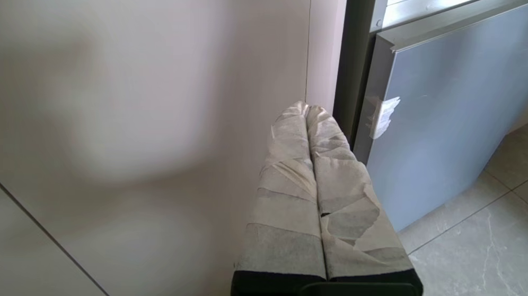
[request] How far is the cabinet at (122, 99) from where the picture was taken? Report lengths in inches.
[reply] 17.7 inches or so.
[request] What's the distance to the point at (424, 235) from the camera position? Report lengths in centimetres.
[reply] Its depth is about 114.3 centimetres.
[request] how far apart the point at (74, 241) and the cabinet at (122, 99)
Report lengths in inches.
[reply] They're about 10.9 inches apart.
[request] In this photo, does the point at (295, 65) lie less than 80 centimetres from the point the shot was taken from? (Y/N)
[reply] Y.
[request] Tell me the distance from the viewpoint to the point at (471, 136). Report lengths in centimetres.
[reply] 89.2 centimetres from the camera.
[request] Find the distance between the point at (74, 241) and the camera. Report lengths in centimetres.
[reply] Approximately 57.8 centimetres.
